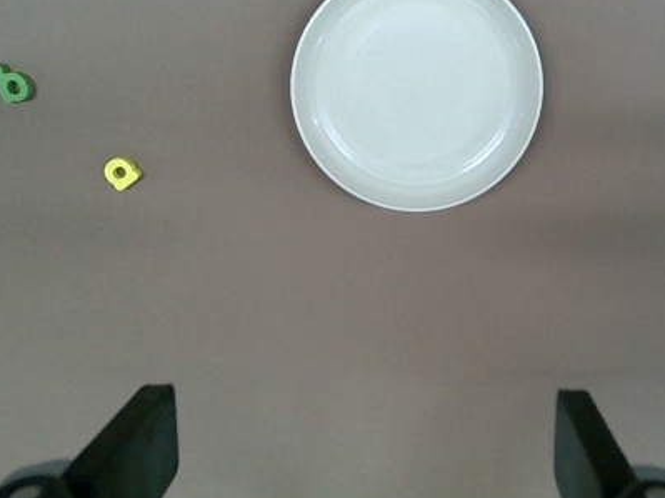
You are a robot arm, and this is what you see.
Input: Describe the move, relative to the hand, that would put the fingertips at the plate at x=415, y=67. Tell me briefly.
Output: 1.6 cm to the right, 10.0 cm up and 37.2 cm forward to reach the plate at x=415, y=67.
